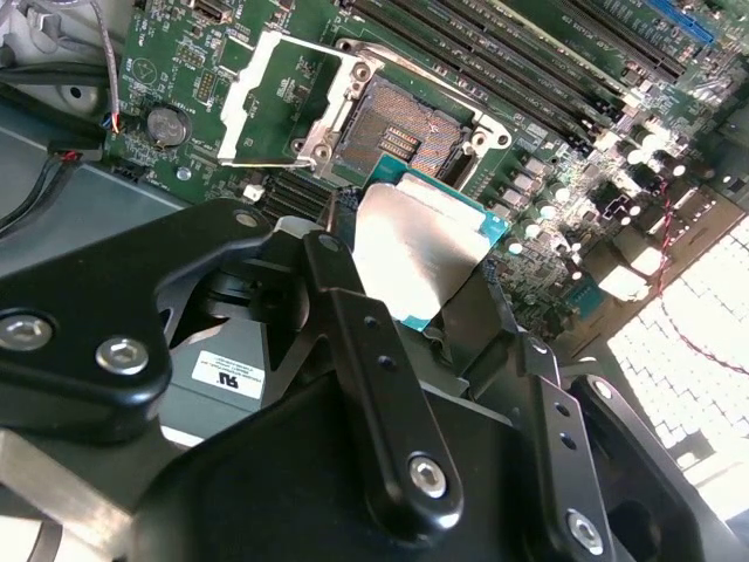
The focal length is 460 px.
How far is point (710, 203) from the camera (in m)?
0.248
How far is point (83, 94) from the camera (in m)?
0.253
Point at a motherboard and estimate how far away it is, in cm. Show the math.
Pixel: (565, 114)
Edges: (114, 169), (709, 169)
Size in the image = 709 − 114 = 595 px
Real size ≈ 32.7 cm
Distance from the camera = focal length × real size ÷ size in the image = 460 × 32.7 ÷ 595 = 25.3 cm
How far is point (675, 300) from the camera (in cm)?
24.9
